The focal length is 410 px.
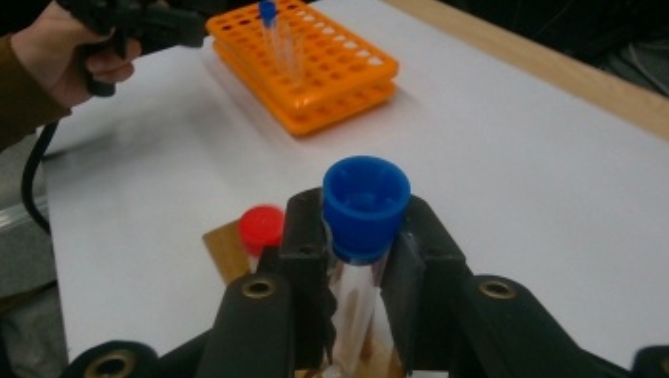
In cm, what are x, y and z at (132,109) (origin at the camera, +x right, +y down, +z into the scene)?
(-23.5, -9.3, 46.7)

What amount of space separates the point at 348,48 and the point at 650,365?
0.418 metres

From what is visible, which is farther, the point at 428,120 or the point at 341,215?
the point at 428,120

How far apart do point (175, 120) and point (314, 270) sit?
0.418 m

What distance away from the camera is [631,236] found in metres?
0.307

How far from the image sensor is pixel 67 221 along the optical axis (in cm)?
34.9

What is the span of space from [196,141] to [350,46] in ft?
0.632

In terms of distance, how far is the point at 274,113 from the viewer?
0.409 metres

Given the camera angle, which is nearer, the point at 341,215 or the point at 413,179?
the point at 341,215

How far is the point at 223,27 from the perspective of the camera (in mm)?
502

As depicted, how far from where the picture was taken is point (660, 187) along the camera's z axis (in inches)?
13.35

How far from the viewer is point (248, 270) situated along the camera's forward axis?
20.0 cm

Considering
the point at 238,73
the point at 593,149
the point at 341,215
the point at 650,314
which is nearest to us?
the point at 341,215

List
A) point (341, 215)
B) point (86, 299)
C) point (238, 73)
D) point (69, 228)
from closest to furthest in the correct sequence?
point (341, 215) → point (86, 299) → point (69, 228) → point (238, 73)

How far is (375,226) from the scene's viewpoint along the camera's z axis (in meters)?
0.080

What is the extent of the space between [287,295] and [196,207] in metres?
0.305

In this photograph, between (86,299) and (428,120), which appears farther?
(428,120)

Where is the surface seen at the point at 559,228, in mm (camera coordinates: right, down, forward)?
(168, 30, 315)

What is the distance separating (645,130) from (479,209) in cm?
22.2

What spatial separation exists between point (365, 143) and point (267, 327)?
13.63 inches

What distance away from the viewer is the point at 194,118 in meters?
0.445

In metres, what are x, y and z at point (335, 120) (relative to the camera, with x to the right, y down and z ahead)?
(0.000, -0.070, 0.426)

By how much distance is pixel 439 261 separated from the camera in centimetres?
7.5
